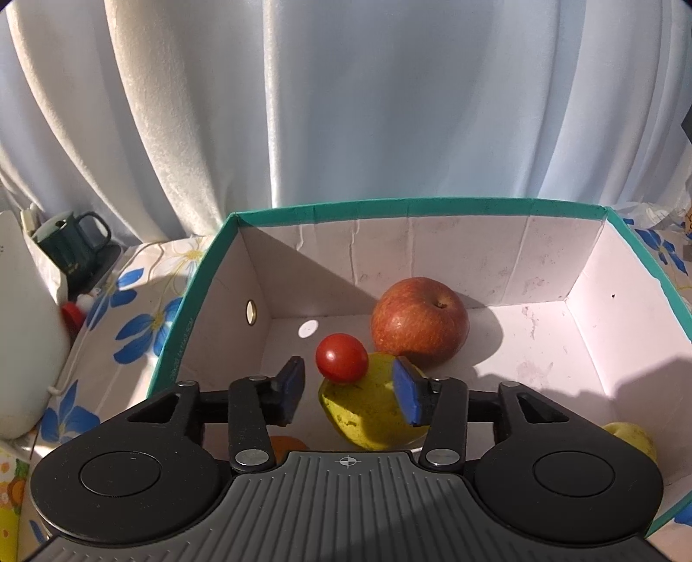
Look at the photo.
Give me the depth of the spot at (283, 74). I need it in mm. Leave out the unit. 229
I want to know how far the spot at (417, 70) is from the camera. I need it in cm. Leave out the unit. 25
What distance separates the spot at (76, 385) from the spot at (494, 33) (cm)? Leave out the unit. 54
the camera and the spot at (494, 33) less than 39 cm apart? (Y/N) Y
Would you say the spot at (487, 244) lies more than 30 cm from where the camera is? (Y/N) N
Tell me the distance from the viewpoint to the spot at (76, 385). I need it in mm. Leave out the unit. 227
